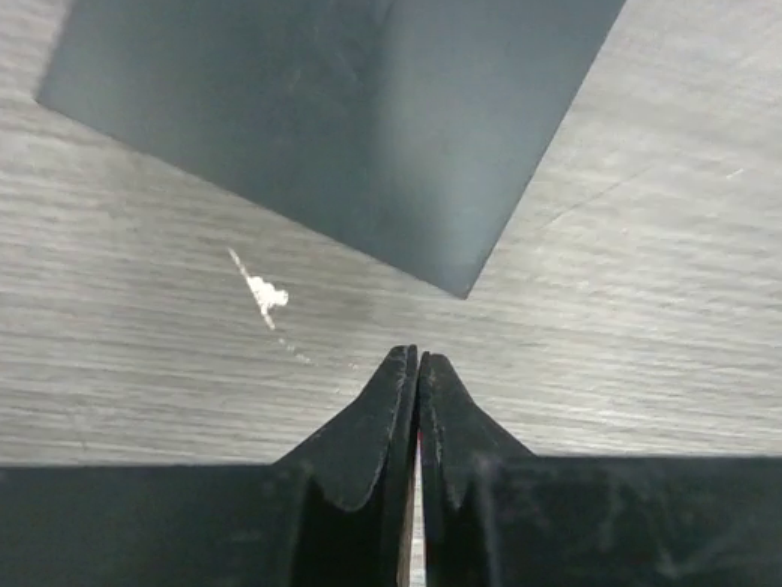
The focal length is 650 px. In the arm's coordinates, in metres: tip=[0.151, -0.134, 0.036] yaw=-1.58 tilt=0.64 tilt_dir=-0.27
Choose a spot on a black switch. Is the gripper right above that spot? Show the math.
Black switch: pixel (345, 78)
Where the gripper would land: (394, 327)
Error right in the image ≈ -0.012 m
Error up in the image ≈ 0.066 m
Image right, in the arm's axes = (cos(yaw), sin(yaw)) = (cos(-1.58), sin(-1.58)) = (-0.009, -1.000)
Image up, in the arm's axes = (-sin(yaw), cos(yaw)) = (1.000, -0.009)
Move = error right * image right + error up * image up = -0.012 * (-0.009, -1.000) + 0.066 * (1.000, -0.009) = (0.066, 0.011) m
New position = tip + move = (0.151, -0.134) + (0.066, 0.011) = (0.217, -0.123) m
Length of the move = sqrt(0.066^2 + 0.011^2) = 0.067 m
Lined up (within 0.02 m)? 0.067 >= 0.02, so no
